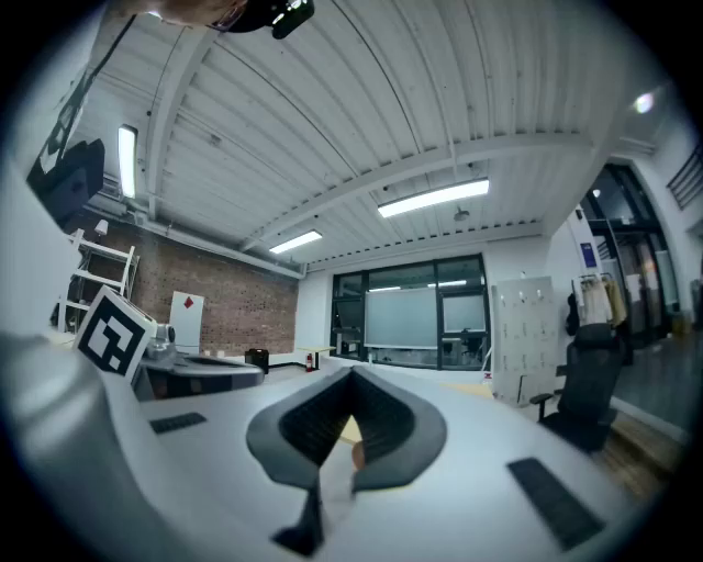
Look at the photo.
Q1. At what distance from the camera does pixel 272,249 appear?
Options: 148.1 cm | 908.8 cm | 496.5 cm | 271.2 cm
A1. 271.2 cm

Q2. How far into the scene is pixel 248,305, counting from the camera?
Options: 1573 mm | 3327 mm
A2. 3327 mm

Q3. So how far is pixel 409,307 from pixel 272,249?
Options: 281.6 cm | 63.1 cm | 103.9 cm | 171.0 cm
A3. 281.6 cm

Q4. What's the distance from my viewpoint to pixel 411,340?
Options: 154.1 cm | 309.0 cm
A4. 309.0 cm

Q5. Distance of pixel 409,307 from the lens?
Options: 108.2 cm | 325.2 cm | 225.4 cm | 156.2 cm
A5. 325.2 cm

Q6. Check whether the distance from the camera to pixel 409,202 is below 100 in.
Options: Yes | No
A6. Yes

